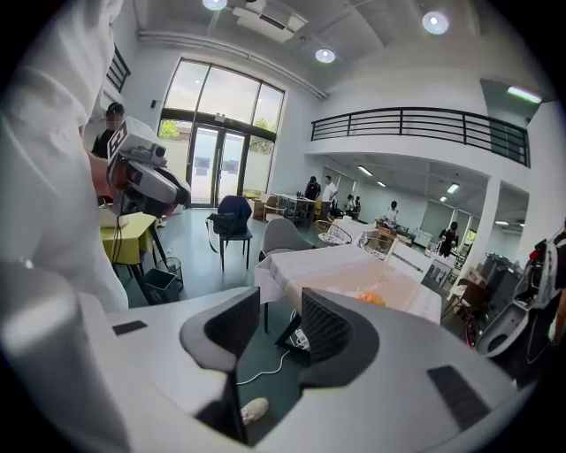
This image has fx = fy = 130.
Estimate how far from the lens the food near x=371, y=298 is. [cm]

33.7

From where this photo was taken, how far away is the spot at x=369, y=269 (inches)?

24.8

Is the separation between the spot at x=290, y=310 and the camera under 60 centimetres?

Nope

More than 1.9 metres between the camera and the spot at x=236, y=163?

Yep

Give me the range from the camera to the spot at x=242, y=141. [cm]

364.3

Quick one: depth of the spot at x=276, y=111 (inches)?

147.7

